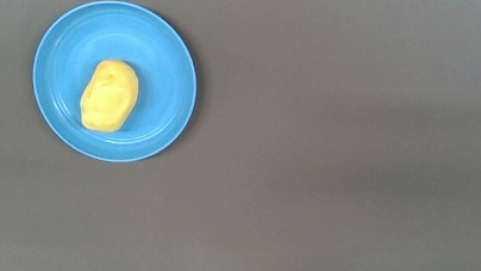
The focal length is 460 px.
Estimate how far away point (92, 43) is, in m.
0.569
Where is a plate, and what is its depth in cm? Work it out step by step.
Pixel: (100, 31)
Endpoints: (33, 81), (195, 81)
Apparent size = 195 - 33 = 162 px
Real size ≈ 20.1 cm
Distance from the camera = focal length * real size / apparent size = 460 * 20.1 / 162 = 57.1 cm
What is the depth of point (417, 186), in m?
0.621
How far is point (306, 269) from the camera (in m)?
0.653
